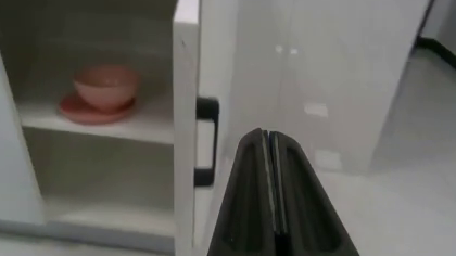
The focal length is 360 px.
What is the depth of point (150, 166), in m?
1.112
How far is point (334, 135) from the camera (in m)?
1.405
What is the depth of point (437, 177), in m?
1.480
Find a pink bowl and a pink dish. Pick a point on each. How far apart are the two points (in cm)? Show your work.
Pink bowl: at (109, 77), depth ≈ 86.7 cm
Pink dish: at (77, 111), depth ≈ 78.2 cm
Difference across the image ≈ 10.0 cm
Depth difference = 86.7 − 78.2 = 8.5 cm
Straight-line distance = √(difference across the image² + depth difference²) = √(10.0² + 8.5²) = 13.1 cm
